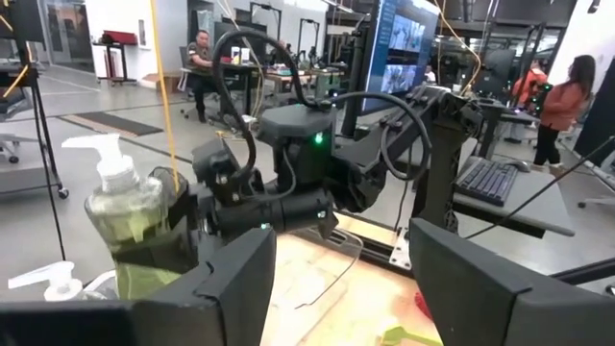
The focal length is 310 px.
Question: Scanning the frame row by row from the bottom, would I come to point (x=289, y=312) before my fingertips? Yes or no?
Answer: Yes.

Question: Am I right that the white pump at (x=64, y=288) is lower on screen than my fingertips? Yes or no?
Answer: Yes.

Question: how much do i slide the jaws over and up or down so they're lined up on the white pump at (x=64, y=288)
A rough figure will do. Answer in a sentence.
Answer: Slide 22 cm left and 13 cm down.

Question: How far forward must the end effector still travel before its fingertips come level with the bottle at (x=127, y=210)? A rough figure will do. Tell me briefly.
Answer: 14 cm along the approach axis.

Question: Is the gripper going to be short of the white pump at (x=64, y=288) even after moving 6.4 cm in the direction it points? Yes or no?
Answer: Yes

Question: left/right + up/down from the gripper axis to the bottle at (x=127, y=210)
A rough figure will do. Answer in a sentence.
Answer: The gripper should go 16 cm left and 6 cm down.

